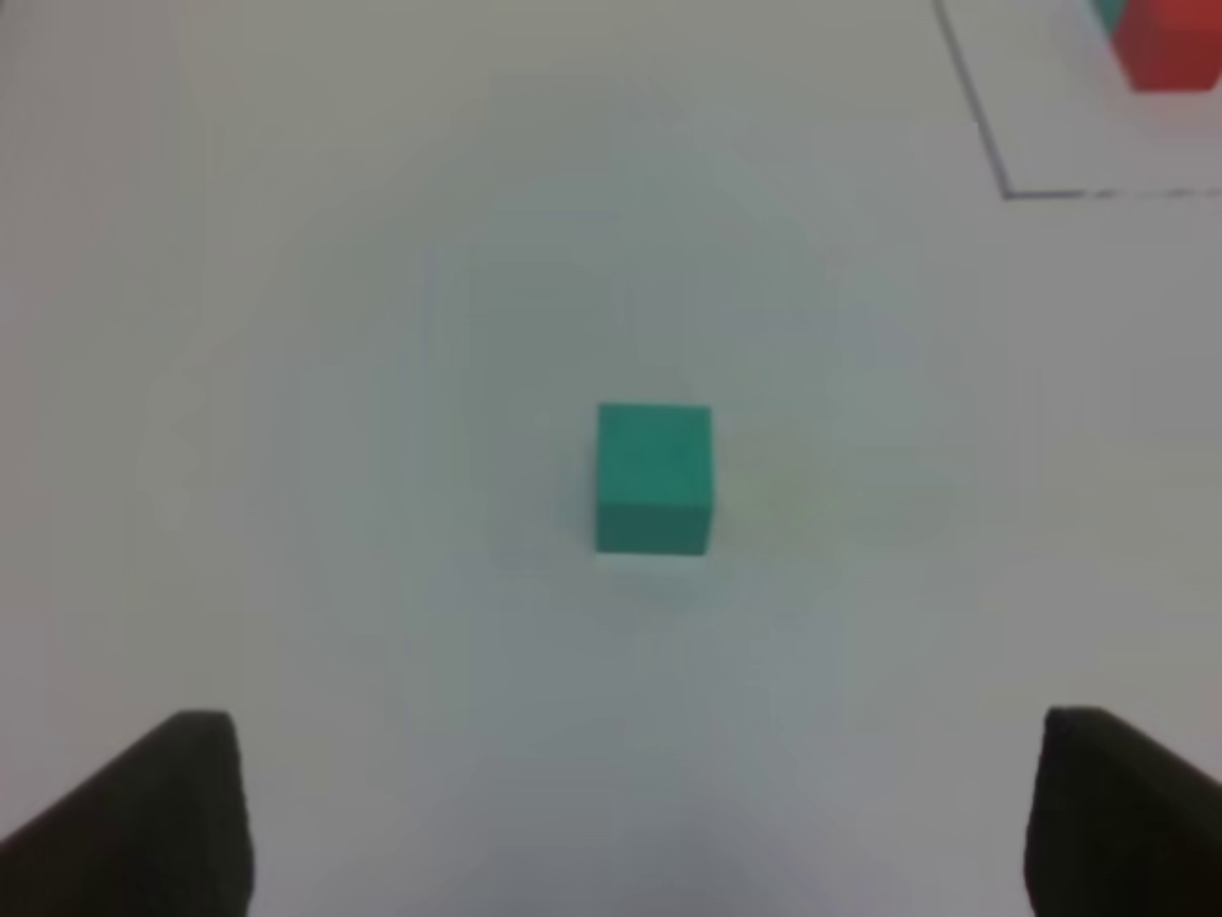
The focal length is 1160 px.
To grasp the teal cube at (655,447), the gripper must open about 3.7 centimeters.
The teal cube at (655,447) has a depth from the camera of 37.8 centimeters.
